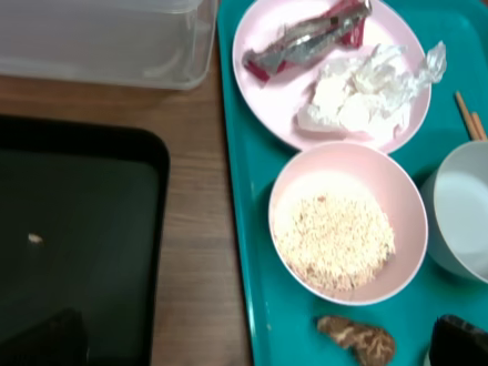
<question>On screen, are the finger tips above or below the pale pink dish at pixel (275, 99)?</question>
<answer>Below</answer>
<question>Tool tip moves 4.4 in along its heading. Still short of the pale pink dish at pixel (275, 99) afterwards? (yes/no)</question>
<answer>Yes</answer>
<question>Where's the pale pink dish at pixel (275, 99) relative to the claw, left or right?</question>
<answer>Right</answer>
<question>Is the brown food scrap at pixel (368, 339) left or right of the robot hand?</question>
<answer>Right</answer>
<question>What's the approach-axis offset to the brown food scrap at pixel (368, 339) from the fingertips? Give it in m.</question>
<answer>0.116 m</answer>
